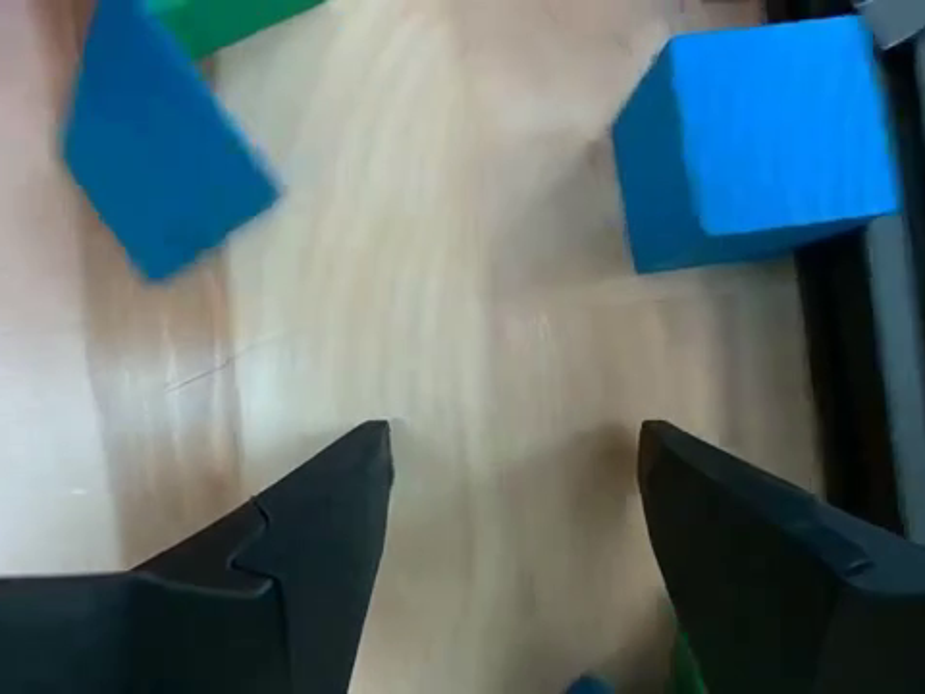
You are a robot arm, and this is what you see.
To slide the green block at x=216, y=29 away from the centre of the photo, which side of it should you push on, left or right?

right

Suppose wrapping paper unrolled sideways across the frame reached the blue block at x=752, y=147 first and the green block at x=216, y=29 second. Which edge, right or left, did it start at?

right

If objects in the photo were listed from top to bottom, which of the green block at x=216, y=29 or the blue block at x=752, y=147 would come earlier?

the green block

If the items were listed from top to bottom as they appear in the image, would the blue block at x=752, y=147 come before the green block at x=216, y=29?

no

